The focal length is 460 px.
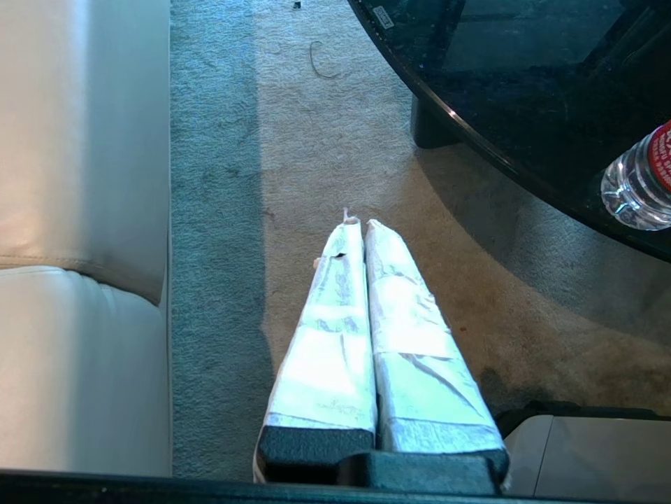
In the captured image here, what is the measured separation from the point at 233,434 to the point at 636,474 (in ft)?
1.739

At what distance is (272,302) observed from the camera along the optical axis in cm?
76.2

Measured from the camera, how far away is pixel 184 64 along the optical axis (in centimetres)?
89.2

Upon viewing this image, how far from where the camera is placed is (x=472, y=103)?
38.2 centimetres

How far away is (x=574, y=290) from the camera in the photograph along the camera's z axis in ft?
2.556

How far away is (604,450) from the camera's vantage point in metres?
0.483

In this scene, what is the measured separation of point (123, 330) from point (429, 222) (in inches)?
21.51

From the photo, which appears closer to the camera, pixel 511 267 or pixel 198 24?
pixel 511 267

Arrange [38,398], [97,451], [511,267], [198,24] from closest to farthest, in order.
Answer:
[38,398]
[97,451]
[511,267]
[198,24]

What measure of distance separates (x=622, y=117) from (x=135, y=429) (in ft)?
1.685

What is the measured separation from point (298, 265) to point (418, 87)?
1.456ft

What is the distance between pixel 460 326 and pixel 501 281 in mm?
108

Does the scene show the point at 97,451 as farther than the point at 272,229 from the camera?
No

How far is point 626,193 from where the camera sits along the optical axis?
0.331 metres

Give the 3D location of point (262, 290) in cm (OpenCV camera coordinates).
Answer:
(-12.5, 6.6, 76.8)

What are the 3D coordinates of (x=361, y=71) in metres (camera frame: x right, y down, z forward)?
(0.050, -0.353, 0.896)

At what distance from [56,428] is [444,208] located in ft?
2.193

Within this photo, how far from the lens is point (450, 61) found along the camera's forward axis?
1.294 feet

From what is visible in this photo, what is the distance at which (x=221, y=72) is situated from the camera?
891mm

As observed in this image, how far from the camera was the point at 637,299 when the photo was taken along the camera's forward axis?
0.778 metres

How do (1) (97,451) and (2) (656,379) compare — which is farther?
(2) (656,379)

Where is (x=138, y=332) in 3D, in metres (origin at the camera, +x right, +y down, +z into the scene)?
(-0.207, 0.084, 0.464)

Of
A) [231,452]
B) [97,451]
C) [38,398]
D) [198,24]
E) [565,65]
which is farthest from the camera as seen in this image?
[198,24]
